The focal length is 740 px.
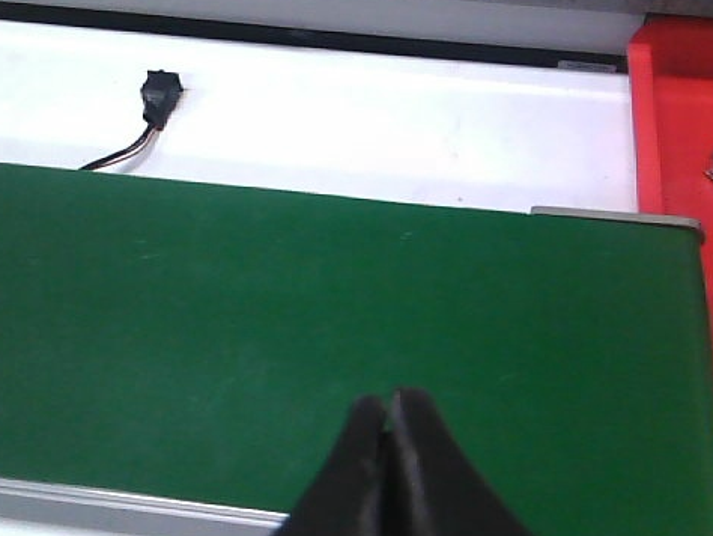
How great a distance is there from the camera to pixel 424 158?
17.77 inches

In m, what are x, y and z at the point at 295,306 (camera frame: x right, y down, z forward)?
(-0.026, 0.017, 0.323)

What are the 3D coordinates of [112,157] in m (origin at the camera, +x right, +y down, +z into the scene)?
(-0.146, -0.066, 0.450)

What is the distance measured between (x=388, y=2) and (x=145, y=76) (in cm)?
16.9

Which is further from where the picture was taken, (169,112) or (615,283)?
(169,112)

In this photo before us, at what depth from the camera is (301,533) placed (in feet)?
0.255

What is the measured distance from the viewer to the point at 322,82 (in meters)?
0.491

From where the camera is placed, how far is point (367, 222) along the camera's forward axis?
344mm

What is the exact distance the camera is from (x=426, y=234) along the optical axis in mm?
339

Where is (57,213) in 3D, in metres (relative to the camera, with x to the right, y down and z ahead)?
(-0.140, -0.026, 0.354)

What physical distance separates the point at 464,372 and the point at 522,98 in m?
0.238

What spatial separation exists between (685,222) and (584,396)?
10.1 centimetres

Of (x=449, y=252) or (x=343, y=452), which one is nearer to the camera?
(x=343, y=452)

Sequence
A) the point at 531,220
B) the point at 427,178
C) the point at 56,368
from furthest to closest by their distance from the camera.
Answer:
the point at 427,178 → the point at 531,220 → the point at 56,368

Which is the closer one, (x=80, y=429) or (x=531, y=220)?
(x=80, y=429)

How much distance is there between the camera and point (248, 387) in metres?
0.305

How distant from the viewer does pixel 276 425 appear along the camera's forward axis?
29.6 cm

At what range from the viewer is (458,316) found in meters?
0.317

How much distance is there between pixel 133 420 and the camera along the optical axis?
0.300 metres

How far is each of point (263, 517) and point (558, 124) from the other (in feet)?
0.999

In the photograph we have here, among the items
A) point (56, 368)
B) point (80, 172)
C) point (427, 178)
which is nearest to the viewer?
point (56, 368)

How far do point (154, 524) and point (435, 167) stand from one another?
0.823 feet

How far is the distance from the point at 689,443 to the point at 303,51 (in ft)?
1.149
